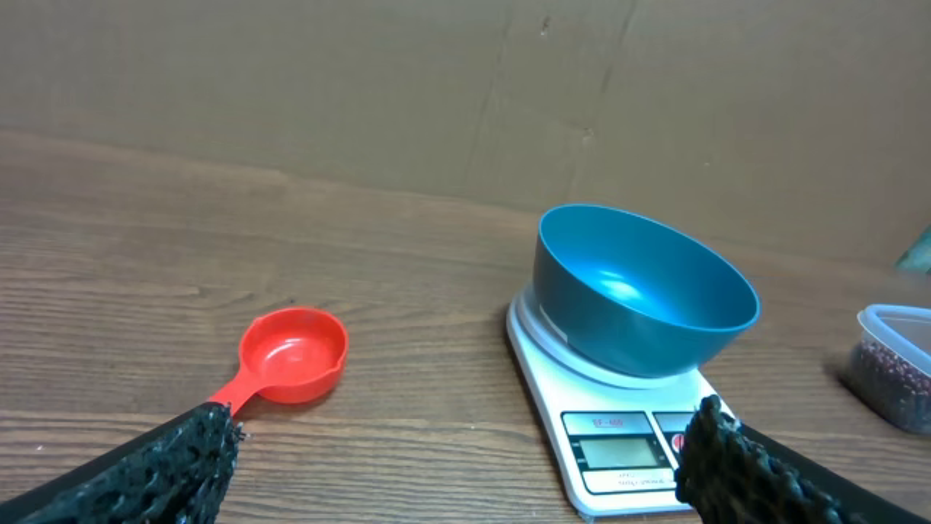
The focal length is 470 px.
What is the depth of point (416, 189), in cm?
61.7
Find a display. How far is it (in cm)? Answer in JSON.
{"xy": [608, 451], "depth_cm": 29.6}
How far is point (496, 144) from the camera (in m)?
0.60
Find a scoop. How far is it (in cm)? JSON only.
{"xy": [296, 339], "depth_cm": 31.6}
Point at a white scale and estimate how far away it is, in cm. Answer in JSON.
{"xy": [616, 415], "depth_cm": 32.0}
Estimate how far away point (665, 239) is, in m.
0.42
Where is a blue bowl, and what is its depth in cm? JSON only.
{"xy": [648, 278], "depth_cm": 42.7}
